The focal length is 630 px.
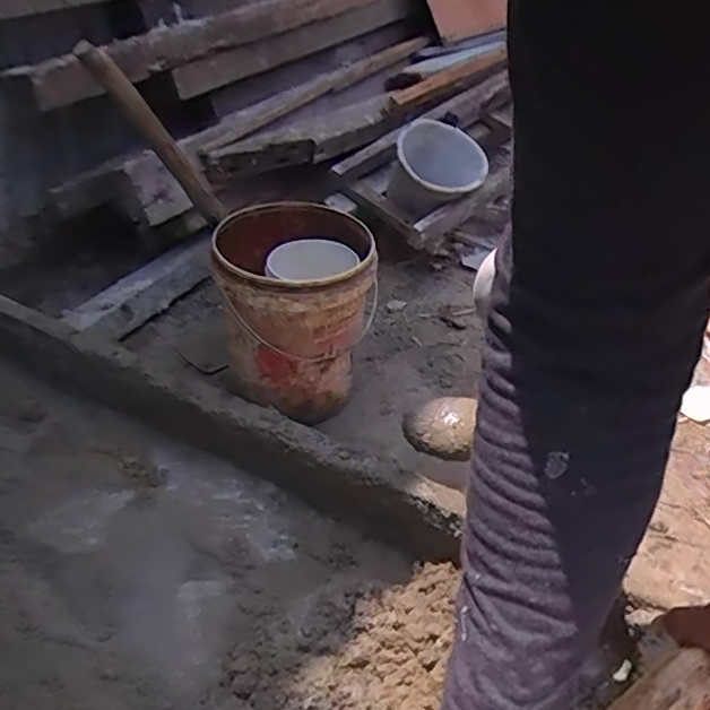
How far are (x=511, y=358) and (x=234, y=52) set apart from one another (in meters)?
1.89

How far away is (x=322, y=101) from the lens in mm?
2041

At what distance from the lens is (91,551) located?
1.07 metres

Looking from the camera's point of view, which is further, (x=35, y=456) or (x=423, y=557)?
(x=35, y=456)

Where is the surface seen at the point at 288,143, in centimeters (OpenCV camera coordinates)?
(-18.9, -60.6, 180.7)

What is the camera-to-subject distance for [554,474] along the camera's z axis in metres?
0.31

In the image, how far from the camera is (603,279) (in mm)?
304

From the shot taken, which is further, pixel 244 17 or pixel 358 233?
pixel 244 17

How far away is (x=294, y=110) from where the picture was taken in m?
1.96

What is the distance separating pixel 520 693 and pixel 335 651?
63.9 centimetres

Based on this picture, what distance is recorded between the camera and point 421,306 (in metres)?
1.69

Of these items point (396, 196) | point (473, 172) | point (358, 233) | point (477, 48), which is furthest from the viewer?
point (477, 48)

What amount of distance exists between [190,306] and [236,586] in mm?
801

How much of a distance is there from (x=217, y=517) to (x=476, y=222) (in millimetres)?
1287

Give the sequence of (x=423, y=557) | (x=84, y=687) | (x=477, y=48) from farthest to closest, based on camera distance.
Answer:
(x=477, y=48)
(x=423, y=557)
(x=84, y=687)

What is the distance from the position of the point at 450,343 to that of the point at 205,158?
30.86 inches

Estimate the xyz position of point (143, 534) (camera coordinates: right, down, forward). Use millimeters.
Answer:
(-370, 313, 1104)

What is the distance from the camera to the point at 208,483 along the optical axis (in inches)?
46.31

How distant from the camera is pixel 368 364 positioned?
1470 millimetres

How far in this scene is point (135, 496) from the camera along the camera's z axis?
45.77 inches

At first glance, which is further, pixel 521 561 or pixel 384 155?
pixel 384 155

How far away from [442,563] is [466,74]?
6.181 feet

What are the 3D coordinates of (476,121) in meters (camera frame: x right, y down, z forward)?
(0.430, -0.827, 2.240)
